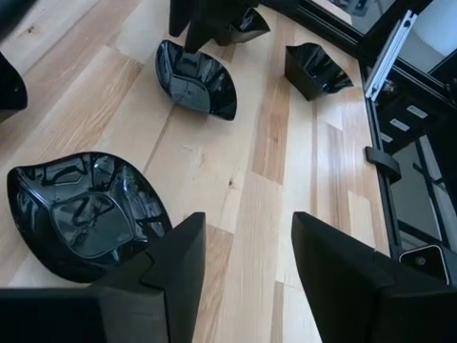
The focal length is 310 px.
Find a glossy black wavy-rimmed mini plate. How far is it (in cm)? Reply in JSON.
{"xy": [89, 212], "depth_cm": 19.5}
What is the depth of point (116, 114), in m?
0.276
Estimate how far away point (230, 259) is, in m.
0.250
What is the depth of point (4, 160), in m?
0.214
